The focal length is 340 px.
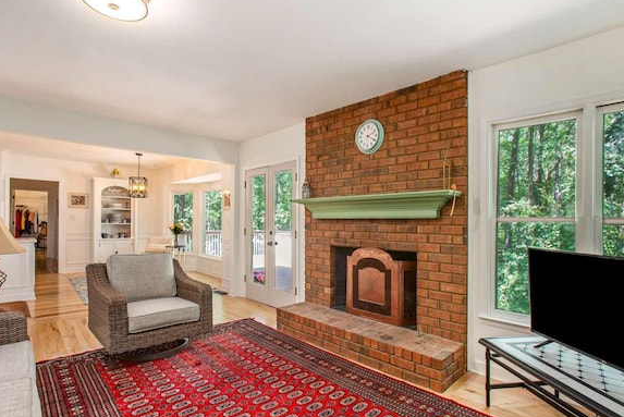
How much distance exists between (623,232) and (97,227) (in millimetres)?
8906

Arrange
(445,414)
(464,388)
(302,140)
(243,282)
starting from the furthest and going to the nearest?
(243,282) > (302,140) > (464,388) > (445,414)

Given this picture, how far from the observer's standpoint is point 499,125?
2.80 metres

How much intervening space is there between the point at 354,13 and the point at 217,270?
20.6 ft

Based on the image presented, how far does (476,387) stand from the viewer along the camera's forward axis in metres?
2.51

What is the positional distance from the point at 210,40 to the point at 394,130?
179 cm

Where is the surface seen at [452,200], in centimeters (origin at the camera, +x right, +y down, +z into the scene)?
(118, -6, 288)

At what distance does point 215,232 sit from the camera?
774 cm

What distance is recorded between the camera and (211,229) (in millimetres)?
7857

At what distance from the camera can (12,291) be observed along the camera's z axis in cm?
493

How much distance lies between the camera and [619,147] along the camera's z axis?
7.47 feet

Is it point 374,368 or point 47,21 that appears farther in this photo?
point 374,368

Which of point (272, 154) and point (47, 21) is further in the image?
point (272, 154)

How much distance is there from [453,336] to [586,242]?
1.18 m

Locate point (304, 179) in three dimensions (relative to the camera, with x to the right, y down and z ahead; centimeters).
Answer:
(-10, -37, 434)

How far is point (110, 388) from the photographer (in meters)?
2.41

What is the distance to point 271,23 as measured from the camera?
2.21 metres

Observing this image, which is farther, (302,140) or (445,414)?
(302,140)

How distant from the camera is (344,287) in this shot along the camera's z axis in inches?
156

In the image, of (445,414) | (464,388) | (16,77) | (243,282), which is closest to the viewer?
(445,414)

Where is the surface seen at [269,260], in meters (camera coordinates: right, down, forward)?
(-0.61, 0.75, 4.91)

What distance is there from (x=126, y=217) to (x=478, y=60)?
8302mm

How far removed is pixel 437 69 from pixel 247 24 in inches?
61.9
